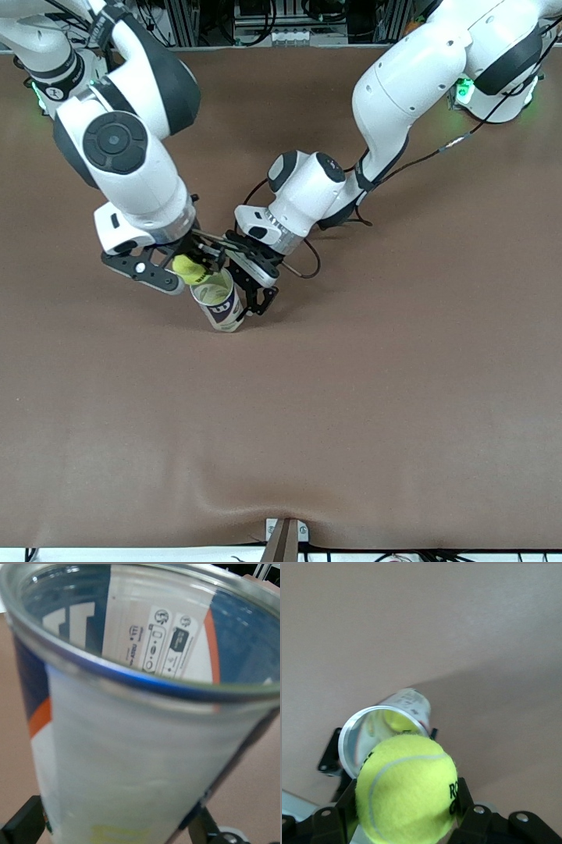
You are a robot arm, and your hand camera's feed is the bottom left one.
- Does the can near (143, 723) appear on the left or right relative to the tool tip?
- right
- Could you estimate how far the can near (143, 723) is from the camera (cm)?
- 7.0 centimetres
